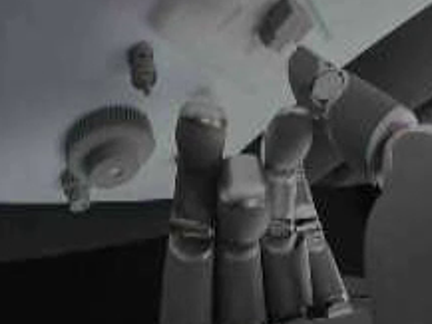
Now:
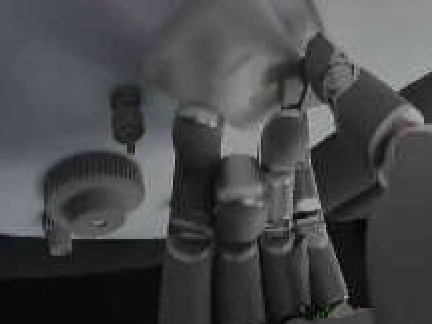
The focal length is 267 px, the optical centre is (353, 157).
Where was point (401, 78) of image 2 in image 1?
[377, 28]
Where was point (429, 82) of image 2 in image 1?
[406, 33]
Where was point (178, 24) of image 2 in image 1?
out of view
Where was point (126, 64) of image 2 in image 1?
[140, 24]
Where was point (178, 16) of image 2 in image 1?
out of view
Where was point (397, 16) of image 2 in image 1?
out of view
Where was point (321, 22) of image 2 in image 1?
out of view
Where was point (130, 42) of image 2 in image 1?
[144, 5]
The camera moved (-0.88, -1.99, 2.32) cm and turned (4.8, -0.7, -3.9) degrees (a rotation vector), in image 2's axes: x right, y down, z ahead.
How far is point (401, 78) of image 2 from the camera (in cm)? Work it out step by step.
Same point in image 1: (377, 28)
Lens distortion: too large to triangulate
Depth by eye: about 21.2 cm
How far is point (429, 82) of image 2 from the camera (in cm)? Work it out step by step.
Same point in image 1: (406, 33)
Lens distortion: too large to triangulate
Depth by eye: about 25.9 cm
